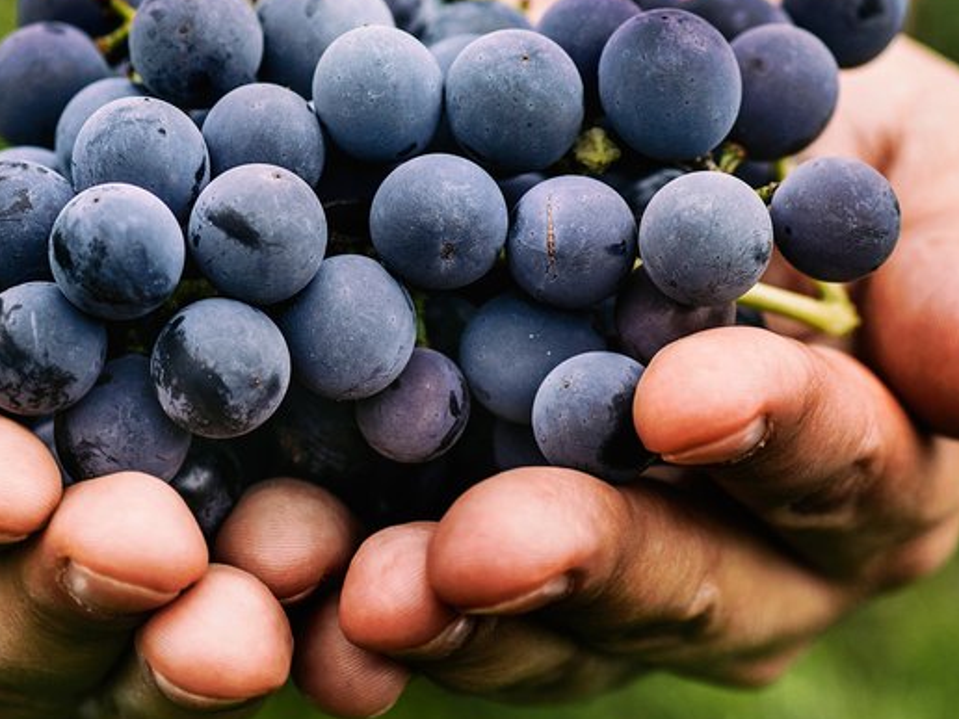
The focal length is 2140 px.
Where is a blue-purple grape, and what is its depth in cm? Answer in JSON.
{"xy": [34, 350], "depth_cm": 22.2}
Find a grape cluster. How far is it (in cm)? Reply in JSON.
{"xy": [393, 212], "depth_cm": 22.7}
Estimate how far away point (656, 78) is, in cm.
23.3
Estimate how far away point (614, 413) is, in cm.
22.5
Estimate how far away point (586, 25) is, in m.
0.24
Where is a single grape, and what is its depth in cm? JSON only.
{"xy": [519, 352], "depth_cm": 23.1}
